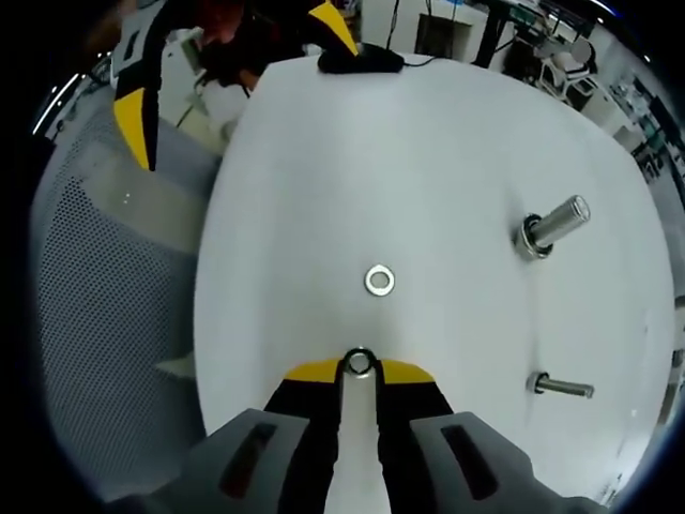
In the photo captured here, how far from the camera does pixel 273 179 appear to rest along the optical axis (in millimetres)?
168

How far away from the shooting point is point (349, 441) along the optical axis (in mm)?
112

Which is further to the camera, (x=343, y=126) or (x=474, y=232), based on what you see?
(x=343, y=126)

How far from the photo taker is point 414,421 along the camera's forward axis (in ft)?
0.183

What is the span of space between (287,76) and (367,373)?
346 mm

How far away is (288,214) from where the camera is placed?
0.517 feet

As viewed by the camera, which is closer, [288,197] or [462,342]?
[462,342]

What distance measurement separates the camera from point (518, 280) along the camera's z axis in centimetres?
13.6

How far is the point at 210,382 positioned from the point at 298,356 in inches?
2.99

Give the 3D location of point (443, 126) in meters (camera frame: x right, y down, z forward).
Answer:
(0.090, -0.131, 0.180)

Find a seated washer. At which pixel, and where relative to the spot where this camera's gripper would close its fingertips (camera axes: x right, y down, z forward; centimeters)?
[527, 238], offset (12.4, -7.9, 0.3)

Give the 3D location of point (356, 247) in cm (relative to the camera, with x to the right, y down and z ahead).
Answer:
(0.4, -0.9, 14.8)

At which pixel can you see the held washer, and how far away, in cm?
(361, 362), 12.7 cm

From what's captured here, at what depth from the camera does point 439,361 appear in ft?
0.410

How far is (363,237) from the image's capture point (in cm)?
15.0

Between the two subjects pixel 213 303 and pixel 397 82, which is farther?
pixel 397 82

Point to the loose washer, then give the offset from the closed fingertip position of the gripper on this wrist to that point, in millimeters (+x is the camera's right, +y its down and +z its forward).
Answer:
(379, 281), offset (14, -49, 16)

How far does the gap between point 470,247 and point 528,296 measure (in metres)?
0.062

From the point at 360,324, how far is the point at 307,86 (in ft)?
0.874

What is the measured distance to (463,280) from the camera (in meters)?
0.139
